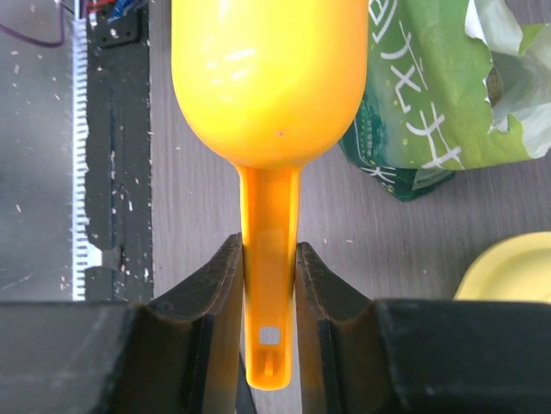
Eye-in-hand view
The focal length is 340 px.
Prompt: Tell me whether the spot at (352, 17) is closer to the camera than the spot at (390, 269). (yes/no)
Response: Yes

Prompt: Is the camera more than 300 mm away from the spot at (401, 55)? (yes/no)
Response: No

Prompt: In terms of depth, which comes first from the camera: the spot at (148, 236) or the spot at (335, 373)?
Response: spot at (335, 373)

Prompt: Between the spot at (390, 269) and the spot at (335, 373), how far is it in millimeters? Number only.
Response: 326

